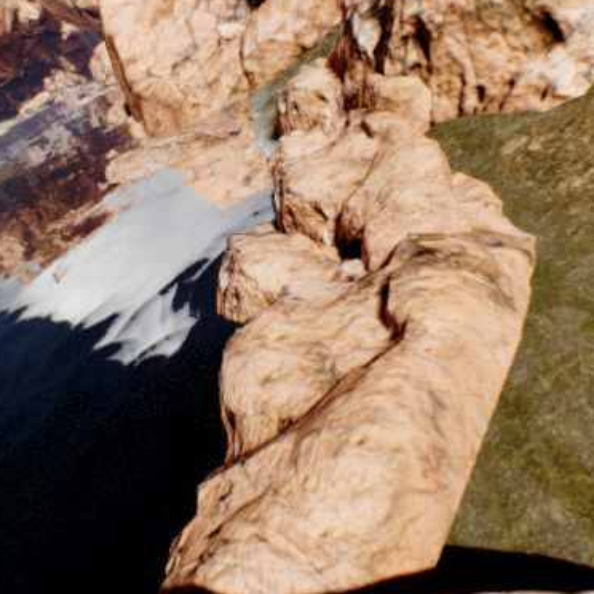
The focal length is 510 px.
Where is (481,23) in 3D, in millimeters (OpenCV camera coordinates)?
(7994, -12030, 22078)

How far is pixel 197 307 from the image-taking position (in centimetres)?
2457

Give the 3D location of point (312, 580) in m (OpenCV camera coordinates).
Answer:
(0.13, 4.30, 8.94)

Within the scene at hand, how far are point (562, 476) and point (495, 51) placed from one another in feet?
58.6

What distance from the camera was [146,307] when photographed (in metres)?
26.2

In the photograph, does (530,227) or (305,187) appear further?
(305,187)

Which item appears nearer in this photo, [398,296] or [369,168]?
[398,296]

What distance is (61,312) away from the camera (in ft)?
95.5

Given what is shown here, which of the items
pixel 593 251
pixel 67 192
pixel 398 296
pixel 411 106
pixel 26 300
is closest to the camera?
pixel 398 296

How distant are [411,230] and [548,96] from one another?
8838 millimetres

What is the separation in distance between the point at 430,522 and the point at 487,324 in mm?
5630

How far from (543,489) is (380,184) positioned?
37.9 ft

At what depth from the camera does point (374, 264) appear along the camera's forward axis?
17.8 meters

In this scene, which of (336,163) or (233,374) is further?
(336,163)

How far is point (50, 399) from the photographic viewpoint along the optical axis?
2285 cm

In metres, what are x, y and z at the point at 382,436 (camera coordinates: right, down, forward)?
(1.41, 2.36, 9.90)

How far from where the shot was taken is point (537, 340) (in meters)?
14.8

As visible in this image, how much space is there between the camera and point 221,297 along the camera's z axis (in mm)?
23337

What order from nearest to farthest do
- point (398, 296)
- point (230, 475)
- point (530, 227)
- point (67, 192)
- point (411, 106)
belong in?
point (230, 475) < point (398, 296) < point (530, 227) < point (411, 106) < point (67, 192)

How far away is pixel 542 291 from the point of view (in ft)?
51.8

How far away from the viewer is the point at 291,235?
24.9 metres

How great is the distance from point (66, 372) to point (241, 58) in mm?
41127

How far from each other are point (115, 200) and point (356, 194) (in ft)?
92.1
